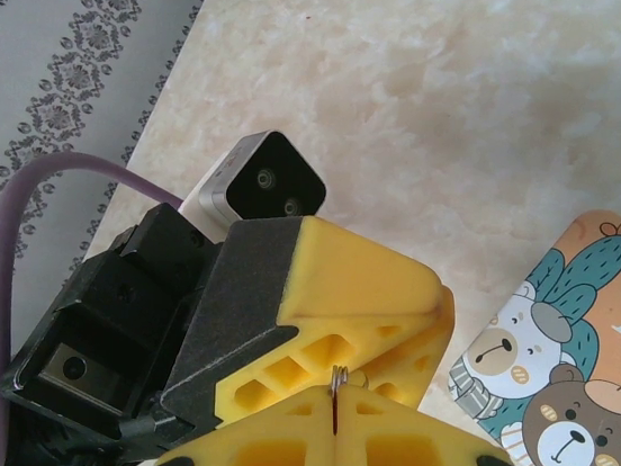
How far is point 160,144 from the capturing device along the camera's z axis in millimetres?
570

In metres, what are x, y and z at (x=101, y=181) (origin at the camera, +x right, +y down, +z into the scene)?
(-0.301, -0.074, 0.650)

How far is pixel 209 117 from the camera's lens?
1.747 ft

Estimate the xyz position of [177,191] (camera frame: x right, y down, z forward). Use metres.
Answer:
(-0.155, -0.048, 0.523)

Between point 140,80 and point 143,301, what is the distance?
0.61 meters

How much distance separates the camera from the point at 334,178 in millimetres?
409

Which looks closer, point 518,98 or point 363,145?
point 518,98

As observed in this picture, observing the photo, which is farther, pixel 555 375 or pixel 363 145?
pixel 363 145

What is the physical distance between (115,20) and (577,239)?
24.66 inches

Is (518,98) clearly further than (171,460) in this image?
Yes

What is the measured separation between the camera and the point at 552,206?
0.30 m

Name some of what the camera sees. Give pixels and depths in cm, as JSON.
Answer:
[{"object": "tin", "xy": [599, 339], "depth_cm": 20.6}]

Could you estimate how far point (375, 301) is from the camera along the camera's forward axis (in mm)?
102

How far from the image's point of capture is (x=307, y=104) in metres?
0.46

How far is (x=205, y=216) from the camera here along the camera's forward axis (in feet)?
0.59

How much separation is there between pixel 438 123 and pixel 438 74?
0.05 metres

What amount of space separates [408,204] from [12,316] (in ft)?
1.84

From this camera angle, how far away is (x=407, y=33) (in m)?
0.41
